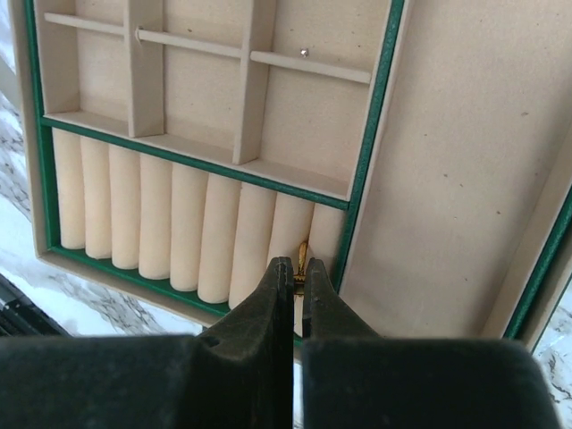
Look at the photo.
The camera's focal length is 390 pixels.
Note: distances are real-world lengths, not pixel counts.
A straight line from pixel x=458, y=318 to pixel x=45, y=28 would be 20.8 cm long.
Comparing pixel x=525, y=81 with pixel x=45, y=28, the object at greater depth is pixel x=45, y=28.
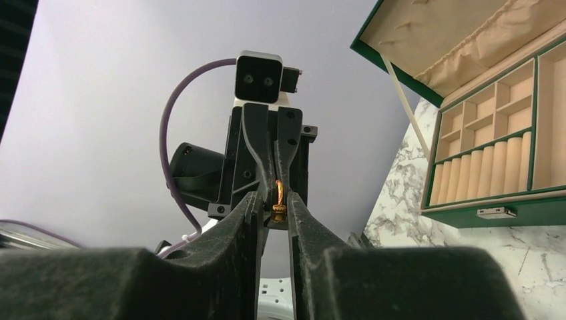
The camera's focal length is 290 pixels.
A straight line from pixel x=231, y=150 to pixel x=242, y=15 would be 55.5 cm long.
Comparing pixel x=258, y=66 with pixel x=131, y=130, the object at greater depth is pixel x=131, y=130.
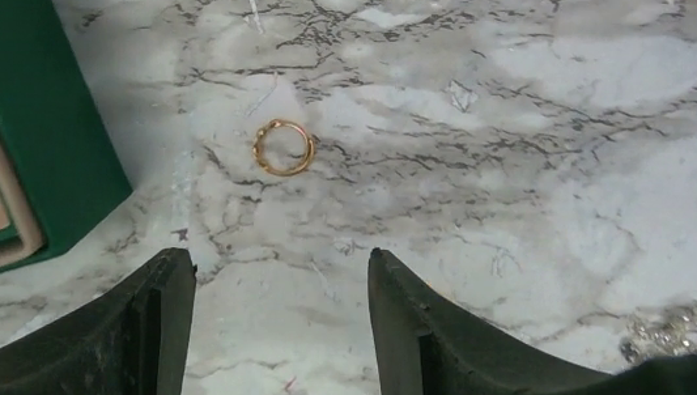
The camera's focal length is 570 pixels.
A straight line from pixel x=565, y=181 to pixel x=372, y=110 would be 7.5 cm long.
